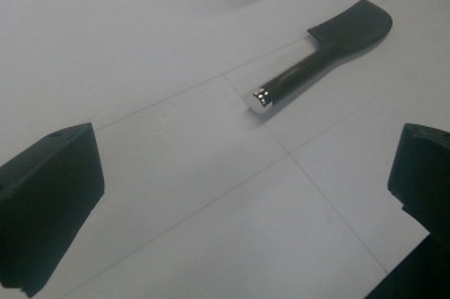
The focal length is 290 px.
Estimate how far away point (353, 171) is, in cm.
22.9
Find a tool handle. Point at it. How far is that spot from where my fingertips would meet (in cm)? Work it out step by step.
Where the fingertips would meet: pixel (239, 147), depth: about 10.8 cm
Tool handle: pixel (275, 90), depth: about 23.1 cm
Forward = object depth - fingertip depth = 23.1 - 10.8 = 12.3 cm
Right of the fingertips: about 3.4 cm
Down from the fingertips: about -5.1 cm
Distance = sqrt(forward^2 + right^2 + down^2) = sqrt(12.3^2 + 3.4^2 + (-5.1)^2) = 13.7 cm
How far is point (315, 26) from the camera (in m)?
0.30
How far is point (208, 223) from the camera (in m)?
0.20
